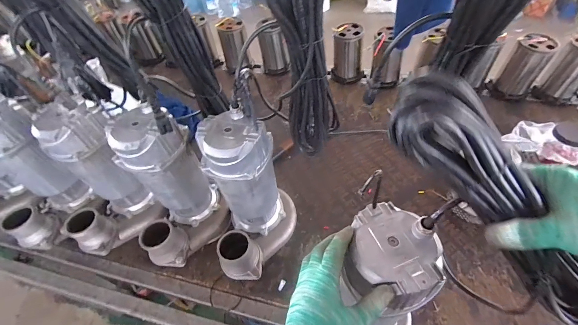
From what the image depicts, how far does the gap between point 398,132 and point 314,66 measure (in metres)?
0.243

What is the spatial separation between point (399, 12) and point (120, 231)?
0.870m

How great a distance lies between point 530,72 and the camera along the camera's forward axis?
3.215 ft

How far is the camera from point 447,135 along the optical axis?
9.47 inches

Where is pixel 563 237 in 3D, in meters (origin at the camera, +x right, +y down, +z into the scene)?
(0.239, 0.066, 0.229)

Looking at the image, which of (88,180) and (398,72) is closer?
(88,180)

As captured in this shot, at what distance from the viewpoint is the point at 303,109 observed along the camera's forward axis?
0.526 m

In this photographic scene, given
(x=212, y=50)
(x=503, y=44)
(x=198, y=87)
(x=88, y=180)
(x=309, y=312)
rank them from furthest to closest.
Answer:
(x=212, y=50)
(x=503, y=44)
(x=88, y=180)
(x=198, y=87)
(x=309, y=312)

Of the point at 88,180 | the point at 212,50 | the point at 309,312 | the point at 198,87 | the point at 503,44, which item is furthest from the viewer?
the point at 212,50

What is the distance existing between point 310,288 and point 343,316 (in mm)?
46

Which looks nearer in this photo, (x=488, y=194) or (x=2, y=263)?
(x=488, y=194)

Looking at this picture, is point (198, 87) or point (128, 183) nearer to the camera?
point (198, 87)

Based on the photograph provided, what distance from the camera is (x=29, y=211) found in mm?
734

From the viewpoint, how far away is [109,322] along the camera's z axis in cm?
152.6

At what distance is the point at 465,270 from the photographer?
677 mm

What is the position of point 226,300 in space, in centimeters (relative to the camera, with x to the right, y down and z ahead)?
(-15.6, 34.5, 69.7)

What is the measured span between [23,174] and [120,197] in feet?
0.692

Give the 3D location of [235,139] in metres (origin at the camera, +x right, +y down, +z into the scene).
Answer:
(-0.094, -0.041, 0.497)

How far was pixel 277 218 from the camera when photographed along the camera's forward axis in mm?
708

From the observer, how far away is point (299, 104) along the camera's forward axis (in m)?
0.524

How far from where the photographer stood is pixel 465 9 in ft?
0.979

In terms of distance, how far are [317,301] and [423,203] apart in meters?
0.603

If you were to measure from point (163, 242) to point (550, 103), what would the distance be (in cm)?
136.5
